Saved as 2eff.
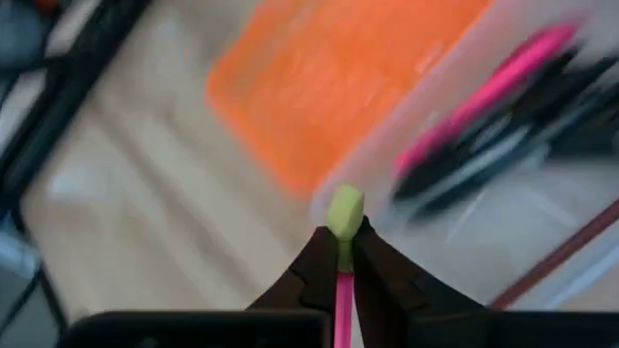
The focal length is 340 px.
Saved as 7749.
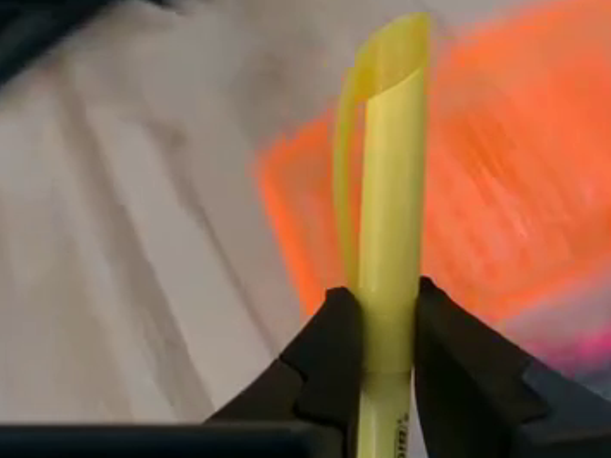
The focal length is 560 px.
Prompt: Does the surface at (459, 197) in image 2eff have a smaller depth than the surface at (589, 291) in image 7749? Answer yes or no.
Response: Yes

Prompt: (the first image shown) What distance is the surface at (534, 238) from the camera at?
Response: 18.8 centimeters

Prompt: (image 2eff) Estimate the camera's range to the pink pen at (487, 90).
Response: 20.7 centimeters

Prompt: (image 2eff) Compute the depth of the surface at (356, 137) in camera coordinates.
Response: 25.2 centimeters

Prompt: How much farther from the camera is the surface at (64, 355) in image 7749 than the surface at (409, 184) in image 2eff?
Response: 13.7 centimeters

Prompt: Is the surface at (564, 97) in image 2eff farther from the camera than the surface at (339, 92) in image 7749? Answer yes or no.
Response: No

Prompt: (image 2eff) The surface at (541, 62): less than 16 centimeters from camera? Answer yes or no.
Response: No

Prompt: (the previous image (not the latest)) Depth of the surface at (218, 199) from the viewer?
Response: 30.0 centimeters

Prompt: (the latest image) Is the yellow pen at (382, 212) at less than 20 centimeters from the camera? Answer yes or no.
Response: Yes

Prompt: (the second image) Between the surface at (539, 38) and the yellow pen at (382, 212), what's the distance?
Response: 25.2 centimeters

